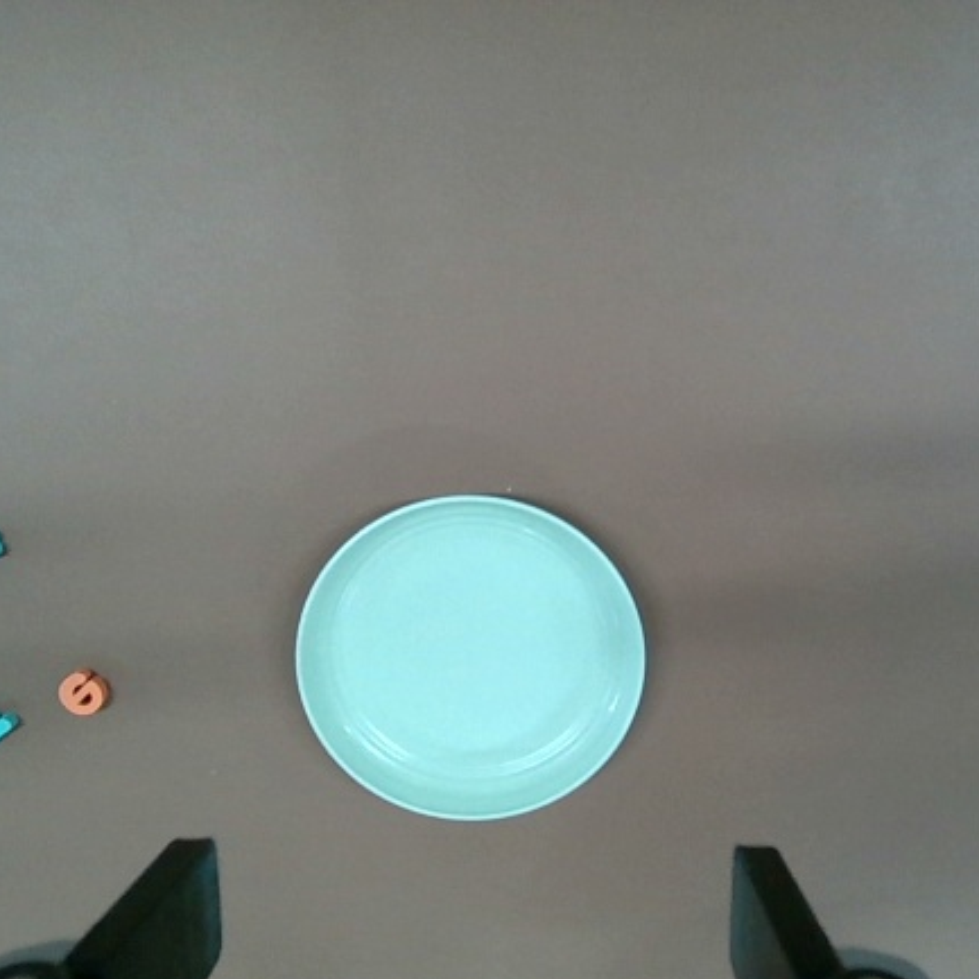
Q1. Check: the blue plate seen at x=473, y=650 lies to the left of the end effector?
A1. Yes.

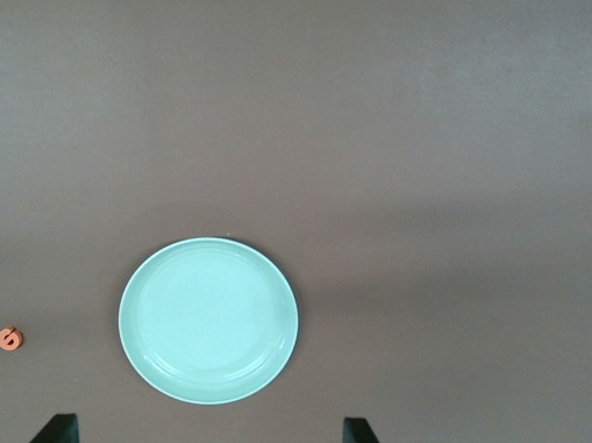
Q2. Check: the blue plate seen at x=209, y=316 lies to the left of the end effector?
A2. Yes.

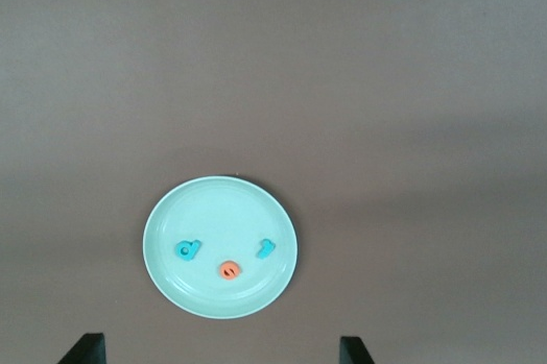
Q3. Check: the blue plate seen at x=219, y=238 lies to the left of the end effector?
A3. Yes.

